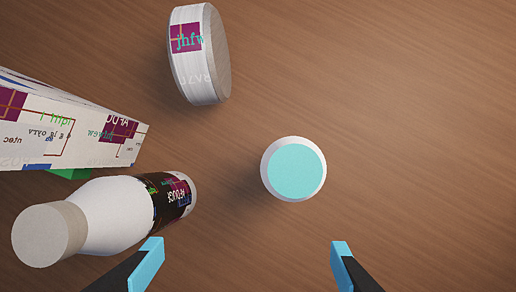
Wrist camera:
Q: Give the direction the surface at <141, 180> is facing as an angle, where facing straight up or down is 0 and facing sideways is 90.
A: roughly 90 degrees
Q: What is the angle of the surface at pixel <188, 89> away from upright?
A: roughly 33 degrees
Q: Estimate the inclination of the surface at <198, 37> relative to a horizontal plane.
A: roughly 2 degrees
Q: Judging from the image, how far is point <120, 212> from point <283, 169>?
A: roughly 4.0in
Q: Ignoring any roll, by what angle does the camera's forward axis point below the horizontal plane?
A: roughly 83 degrees
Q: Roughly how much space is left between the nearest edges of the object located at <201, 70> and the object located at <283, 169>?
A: roughly 2.4in
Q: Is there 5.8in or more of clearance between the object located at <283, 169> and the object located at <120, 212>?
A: nope
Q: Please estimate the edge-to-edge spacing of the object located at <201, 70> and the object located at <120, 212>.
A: roughly 2.6in
